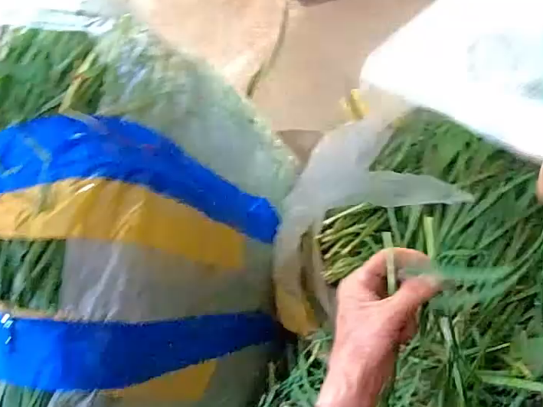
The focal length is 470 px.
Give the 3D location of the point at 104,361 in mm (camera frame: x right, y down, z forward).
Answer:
(-160, 131, 395)

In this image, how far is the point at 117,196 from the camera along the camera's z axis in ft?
1.296

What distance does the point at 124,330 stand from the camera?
406mm

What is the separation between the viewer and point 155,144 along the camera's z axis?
433mm

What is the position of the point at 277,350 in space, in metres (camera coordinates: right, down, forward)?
(0.003, 0.206, 0.654)

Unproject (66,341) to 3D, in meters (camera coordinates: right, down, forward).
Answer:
(-0.187, 0.106, 0.375)

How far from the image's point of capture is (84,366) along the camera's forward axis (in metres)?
0.382

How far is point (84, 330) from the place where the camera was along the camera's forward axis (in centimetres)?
37.9

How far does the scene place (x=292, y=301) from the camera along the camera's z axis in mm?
646

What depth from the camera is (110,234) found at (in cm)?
39.1

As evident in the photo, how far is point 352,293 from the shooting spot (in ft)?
1.238

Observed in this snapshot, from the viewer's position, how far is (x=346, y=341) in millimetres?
355
